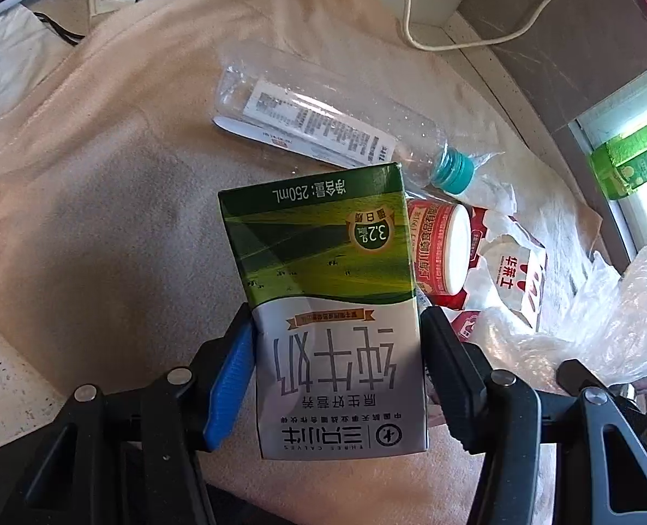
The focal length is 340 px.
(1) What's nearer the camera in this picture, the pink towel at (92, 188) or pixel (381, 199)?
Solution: pixel (381, 199)
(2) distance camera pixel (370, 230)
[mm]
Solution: 118 mm
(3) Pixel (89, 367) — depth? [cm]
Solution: 13.6 cm
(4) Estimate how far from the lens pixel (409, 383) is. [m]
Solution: 0.114 m
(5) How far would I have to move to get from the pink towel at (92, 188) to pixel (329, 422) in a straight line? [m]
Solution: 0.174 m
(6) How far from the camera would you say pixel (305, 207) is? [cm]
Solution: 12.1 cm
